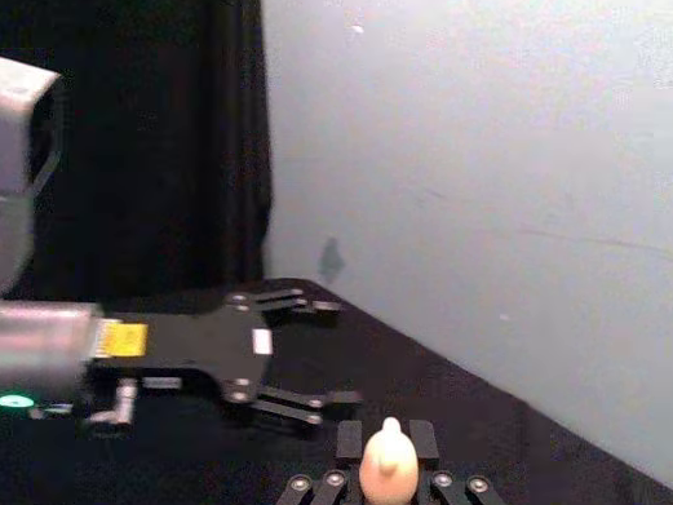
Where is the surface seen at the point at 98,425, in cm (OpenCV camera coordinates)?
(-12.4, 9.1, 26.6)

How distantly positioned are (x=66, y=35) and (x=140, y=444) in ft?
2.172

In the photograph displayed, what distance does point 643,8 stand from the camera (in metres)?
0.368

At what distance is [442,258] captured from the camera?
0.580 m

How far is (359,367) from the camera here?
55.6cm

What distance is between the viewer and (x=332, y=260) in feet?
2.581

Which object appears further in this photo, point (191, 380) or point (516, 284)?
point (516, 284)

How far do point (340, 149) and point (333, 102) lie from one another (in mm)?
66

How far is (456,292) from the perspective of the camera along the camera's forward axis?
0.566 meters

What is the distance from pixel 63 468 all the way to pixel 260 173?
0.615 metres

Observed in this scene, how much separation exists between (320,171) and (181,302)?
0.923ft

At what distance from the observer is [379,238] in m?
0.679

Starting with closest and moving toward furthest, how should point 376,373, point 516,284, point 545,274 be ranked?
point 545,274 → point 516,284 → point 376,373

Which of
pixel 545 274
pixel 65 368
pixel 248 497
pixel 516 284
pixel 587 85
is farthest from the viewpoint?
pixel 516 284

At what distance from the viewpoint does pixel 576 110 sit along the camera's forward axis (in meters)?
0.421

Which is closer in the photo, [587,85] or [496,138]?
[587,85]

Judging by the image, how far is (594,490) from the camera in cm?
36.8

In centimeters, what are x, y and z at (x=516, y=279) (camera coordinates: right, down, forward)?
(17.7, 2.7, 49.3)

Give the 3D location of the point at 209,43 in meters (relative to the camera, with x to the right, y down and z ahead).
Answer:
(-0.214, -0.355, 0.889)

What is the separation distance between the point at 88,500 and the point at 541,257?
417 millimetres

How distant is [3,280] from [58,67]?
68.3 centimetres

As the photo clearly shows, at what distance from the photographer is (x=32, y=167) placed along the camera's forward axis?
0.208 metres
